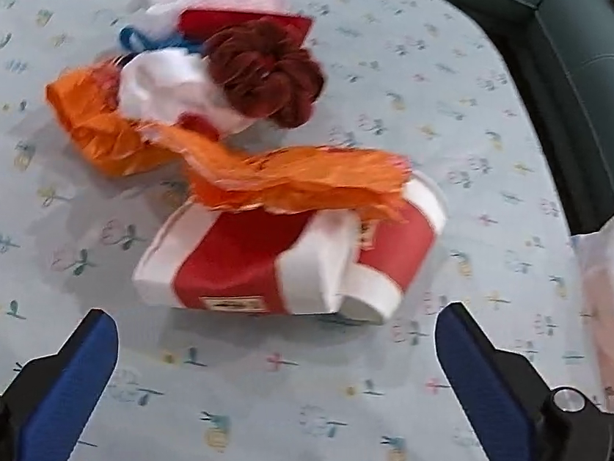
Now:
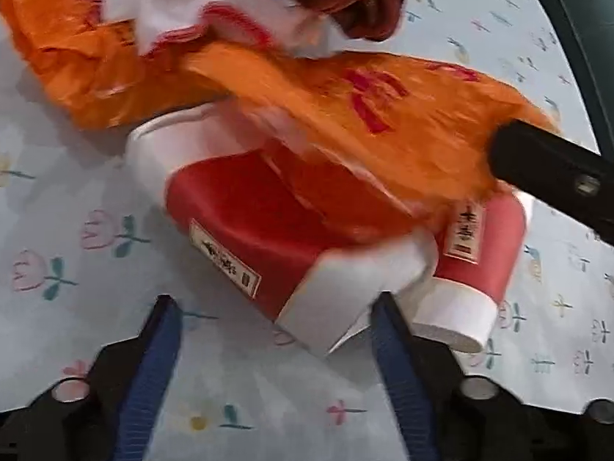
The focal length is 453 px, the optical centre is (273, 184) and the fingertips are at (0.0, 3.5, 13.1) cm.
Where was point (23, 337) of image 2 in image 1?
[58, 297]
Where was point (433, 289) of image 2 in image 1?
[345, 276]
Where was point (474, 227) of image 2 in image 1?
[369, 226]
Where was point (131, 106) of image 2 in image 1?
[138, 163]
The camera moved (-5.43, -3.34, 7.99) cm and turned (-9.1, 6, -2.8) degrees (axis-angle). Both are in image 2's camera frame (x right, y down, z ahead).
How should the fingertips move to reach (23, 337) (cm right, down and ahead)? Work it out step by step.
Same point in image 1: (58, 297)
Lens distortion: large, but it has little effect on this depth
Without the rotation = (58, 297) rotated by (9.1, -6, 2.8) degrees = (-1, 215)
Parallax in y = 215 - 337 = -122 px
Pixels from centre = 215 - 184 = 31 px
Depth = (focal length × move down - pixels from centre × move ahead) / parallax = (453 × (-3.34) - 31 × 7.99) / (-122) = (-1513.02 - 247.69) / (-122) = -1760.71 / (-122) = 14.4 cm
Right of the camera ≈ -9.4 cm
Down from the camera ≈ 5.7 cm
From the fingertips = (right, down, depth) - fingertips = (-9.4, 5.7, 14.4) - (0.0, 3.5, 13.1) = (-9.4, 2.2, 1.3) cm
Between the fingers? no
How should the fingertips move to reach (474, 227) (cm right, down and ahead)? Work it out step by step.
Same point in image 1: (369, 226)
Lens distortion: too large to triangulate
Estimated depth ≈ 16.9 cm
Right of the camera ≈ 8.1 cm
Down from the camera ≈ 1.8 cm
From the fingertips = (right, down, depth) - fingertips = (8.1, 1.8, 16.9) - (0.0, 3.5, 13.1) = (8.1, -1.7, 3.8) cm
Between the fingers? no
